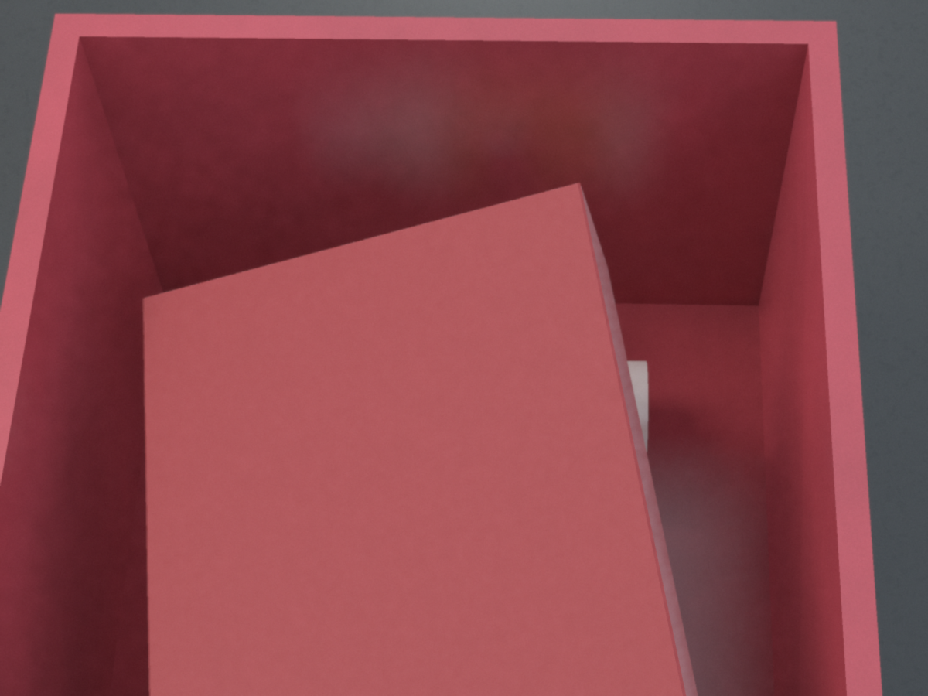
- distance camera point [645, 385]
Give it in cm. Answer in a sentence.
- Along the camera's viewing axis, point [645, 385] is 70.8 centimetres out.
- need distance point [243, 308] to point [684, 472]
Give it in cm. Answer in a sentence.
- The direct distance between point [243, 308] and point [684, 472] works out to 20.7 centimetres.
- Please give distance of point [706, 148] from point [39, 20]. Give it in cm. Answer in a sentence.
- Point [706, 148] and point [39, 20] sit about 33.9 centimetres from each other.
